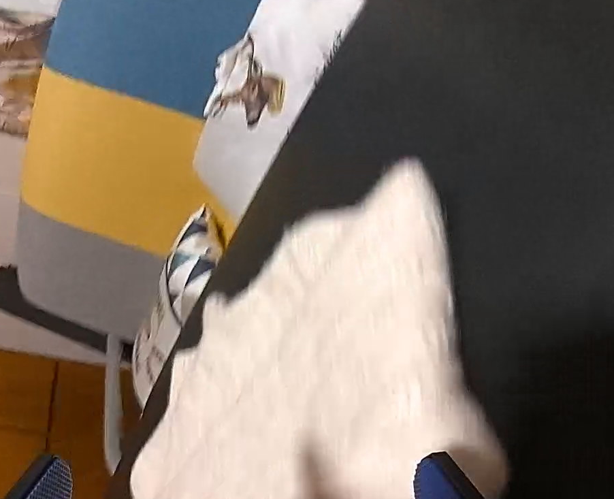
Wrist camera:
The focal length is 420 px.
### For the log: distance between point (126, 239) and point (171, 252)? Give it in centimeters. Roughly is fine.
That's roughly 15 centimeters.

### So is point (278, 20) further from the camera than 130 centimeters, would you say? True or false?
false

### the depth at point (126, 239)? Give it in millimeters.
It's 1000 millimeters away.

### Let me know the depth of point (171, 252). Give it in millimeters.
Roughly 945 millimeters from the viewpoint.

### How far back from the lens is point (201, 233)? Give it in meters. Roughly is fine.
0.93 meters, roughly.

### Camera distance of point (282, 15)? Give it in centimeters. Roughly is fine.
Depth: 63 centimeters.

